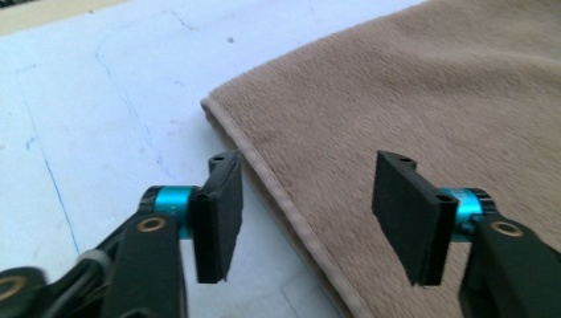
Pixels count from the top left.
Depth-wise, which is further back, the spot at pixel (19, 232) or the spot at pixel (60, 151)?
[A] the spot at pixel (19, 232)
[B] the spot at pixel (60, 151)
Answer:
B
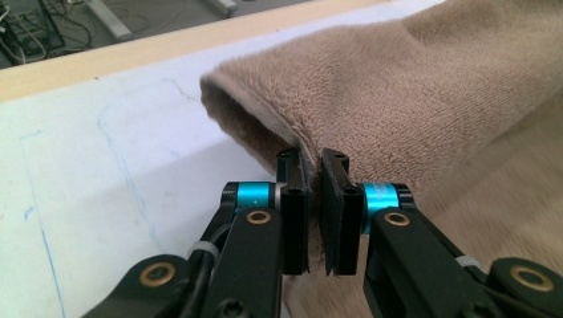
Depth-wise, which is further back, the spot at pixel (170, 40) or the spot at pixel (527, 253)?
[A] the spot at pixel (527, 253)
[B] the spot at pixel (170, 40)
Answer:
B
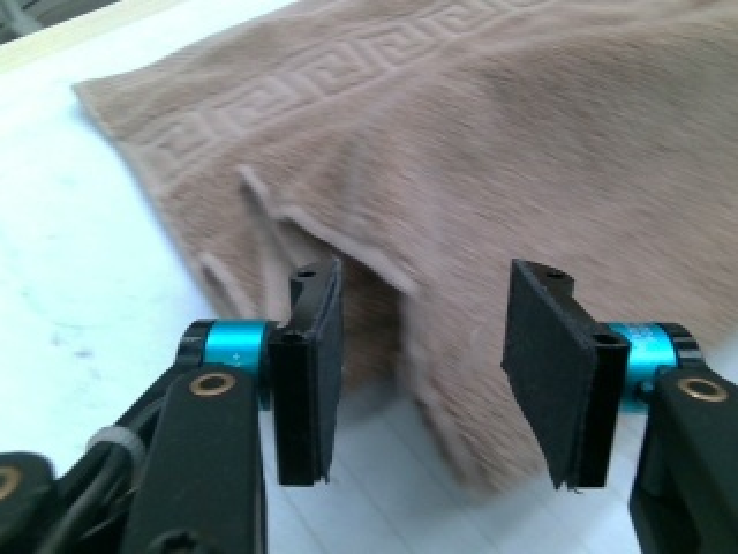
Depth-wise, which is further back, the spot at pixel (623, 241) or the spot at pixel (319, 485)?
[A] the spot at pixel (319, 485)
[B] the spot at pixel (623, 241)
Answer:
B
